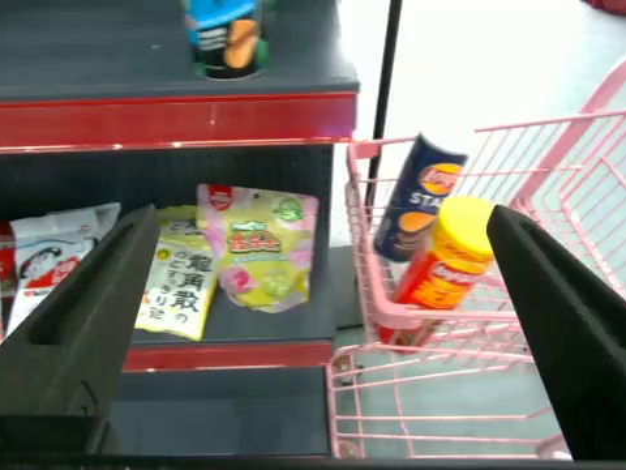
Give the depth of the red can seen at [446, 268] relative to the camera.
Measured from the camera, the red can seen at [446, 268] is 41.8 centimetres away.
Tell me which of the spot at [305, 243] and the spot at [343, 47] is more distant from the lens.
Ranking the spot at [305, 243] and the spot at [343, 47] by depth, the farther comes out as the spot at [305, 243].
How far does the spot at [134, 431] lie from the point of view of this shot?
From where the picture was taken, the spot at [134, 431] is about 94.9 centimetres away.
